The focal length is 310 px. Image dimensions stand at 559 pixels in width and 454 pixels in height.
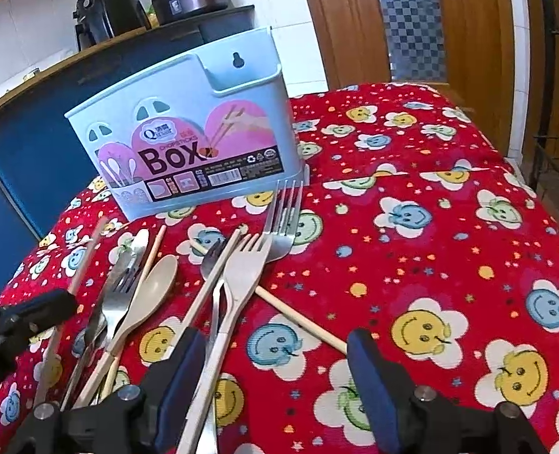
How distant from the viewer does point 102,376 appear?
151 millimetres

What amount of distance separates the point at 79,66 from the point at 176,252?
0.69 metres

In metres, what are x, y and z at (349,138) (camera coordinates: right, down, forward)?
(0.076, -0.098, 0.322)

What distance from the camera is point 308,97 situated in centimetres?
41.5

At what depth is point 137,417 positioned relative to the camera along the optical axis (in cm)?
6.3

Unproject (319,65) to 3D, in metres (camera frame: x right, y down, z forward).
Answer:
(0.185, -0.758, 1.288)

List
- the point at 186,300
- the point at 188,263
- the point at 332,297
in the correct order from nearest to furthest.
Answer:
the point at 332,297 → the point at 186,300 → the point at 188,263

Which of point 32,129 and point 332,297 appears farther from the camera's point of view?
point 32,129

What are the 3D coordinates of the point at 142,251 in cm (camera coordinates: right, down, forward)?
(-11.2, 1.9, 23.5)

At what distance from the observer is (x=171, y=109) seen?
209mm

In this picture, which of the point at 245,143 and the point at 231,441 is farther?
the point at 245,143

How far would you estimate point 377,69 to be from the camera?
1.17 m

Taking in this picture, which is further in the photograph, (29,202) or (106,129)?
(29,202)

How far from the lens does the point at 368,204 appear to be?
20.7 cm

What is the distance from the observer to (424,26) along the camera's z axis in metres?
0.97

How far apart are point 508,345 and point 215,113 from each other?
9.10 inches

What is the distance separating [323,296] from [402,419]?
0.10 metres

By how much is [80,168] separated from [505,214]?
0.80 meters

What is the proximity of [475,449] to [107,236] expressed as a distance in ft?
1.02

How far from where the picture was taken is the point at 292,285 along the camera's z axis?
0.583 ft

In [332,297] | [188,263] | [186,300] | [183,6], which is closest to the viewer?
[332,297]

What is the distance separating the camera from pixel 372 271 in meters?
0.17
